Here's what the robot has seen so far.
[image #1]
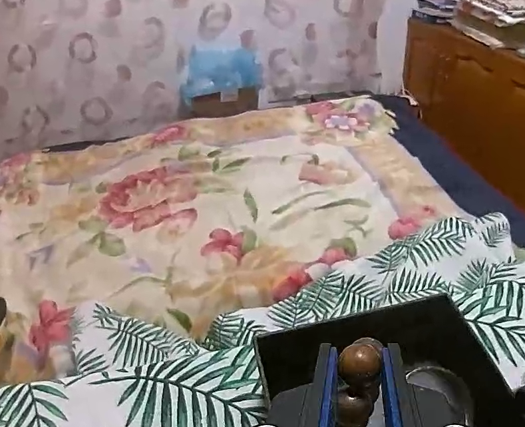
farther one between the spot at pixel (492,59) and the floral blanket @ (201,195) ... the spot at pixel (492,59)
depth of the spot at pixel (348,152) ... 44.4in
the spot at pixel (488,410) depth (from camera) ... 7.6in
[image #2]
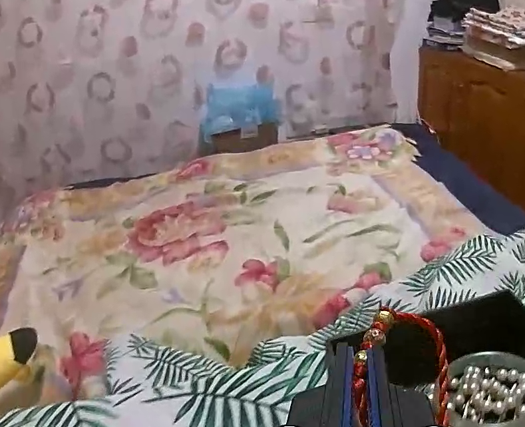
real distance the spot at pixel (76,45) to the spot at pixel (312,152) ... 49.4in
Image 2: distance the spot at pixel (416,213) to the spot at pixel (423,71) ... 55.0in
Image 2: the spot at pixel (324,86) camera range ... 77.7in
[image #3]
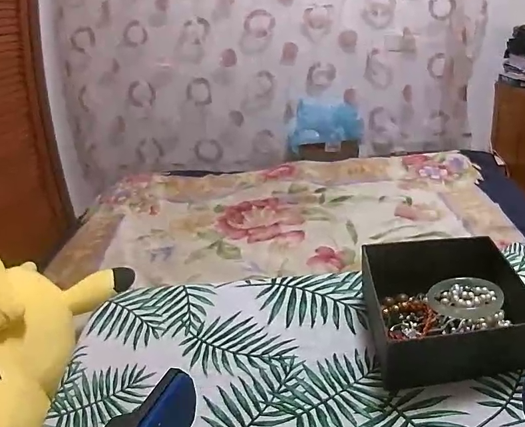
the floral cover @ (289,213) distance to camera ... 47.9in
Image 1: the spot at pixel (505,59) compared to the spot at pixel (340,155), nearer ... the spot at pixel (340,155)
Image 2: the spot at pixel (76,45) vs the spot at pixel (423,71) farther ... the spot at pixel (423,71)
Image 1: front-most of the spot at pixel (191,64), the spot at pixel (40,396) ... the spot at pixel (40,396)
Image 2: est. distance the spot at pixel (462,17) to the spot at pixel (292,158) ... 47.2in
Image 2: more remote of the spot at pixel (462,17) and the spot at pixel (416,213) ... the spot at pixel (462,17)
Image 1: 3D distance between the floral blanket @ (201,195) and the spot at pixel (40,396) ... 30.0in
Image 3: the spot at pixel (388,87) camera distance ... 80.1in
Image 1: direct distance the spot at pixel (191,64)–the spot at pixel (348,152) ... 42.8in
